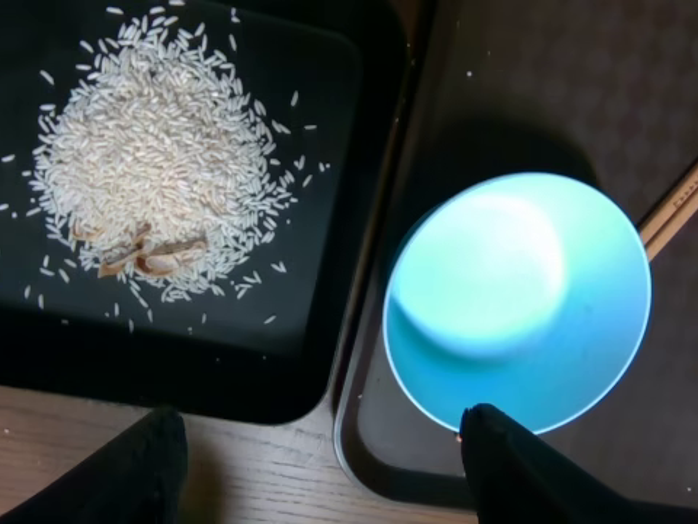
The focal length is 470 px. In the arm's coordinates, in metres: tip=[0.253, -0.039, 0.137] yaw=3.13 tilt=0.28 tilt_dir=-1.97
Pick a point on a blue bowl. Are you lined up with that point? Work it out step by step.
Blue bowl: pixel (515, 313)
Spot straight below the gripper: (287, 272)
Gap right in the image ≈ 0.121 m
Gap up in the image ≈ -0.024 m
Image right, in the arm's axes = (cos(yaw), sin(yaw)) = (cos(3.13), sin(3.13)) = (-1.000, 0.012)
Image up, in the arm's axes = (-sin(yaw), cos(yaw)) = (-0.012, -1.000)
Move = gap right × image right + gap up × image up = 0.121 × (-1.000, 0.012) + (-0.024) × (-0.012, -1.000) = (-0.121, 0.025) m
Target = tip + move = (0.253, -0.039) + (-0.121, 0.025) = (0.132, -0.014) m
Length of the move = √((-0.121)² + 0.025²) = 0.124 m
Lined up (within 0.02 m)? 0.124 ≥ 0.02, so no
